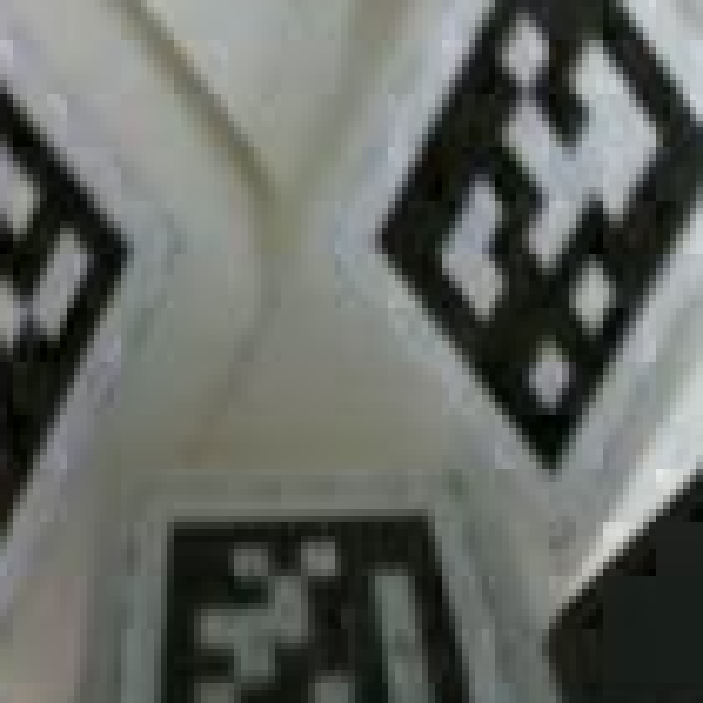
Need the farther of the surface at (x=672, y=512) and the surface at (x=505, y=244) from the camera. surface at (x=672, y=512)
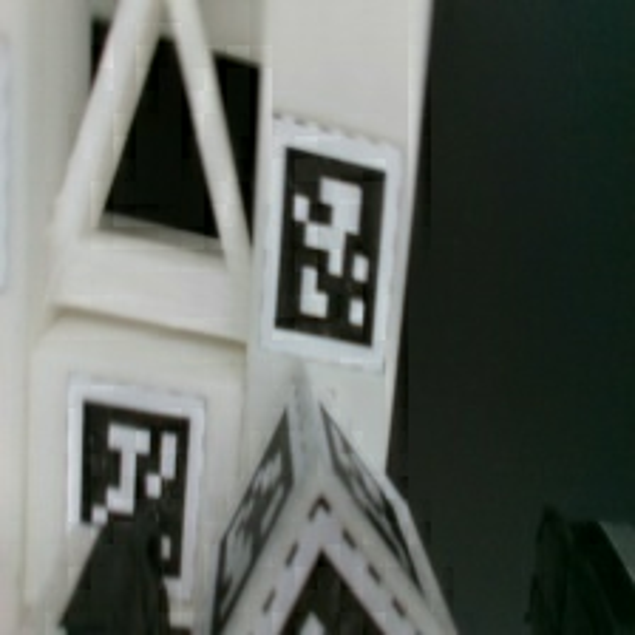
Need the farther of the surface at (x=474, y=364) and the surface at (x=409, y=137) from the camera. surface at (x=474, y=364)
